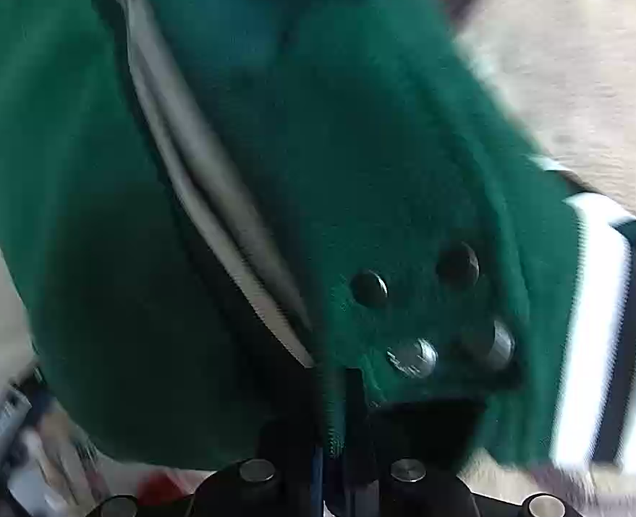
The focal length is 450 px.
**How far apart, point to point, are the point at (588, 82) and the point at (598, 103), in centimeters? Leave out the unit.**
0.9

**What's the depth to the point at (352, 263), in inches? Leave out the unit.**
4.7

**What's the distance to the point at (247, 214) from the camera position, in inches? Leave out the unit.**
4.8

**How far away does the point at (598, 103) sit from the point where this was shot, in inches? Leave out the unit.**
5.4

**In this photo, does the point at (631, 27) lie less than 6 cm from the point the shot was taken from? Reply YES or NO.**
NO

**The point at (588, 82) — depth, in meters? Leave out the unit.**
0.138

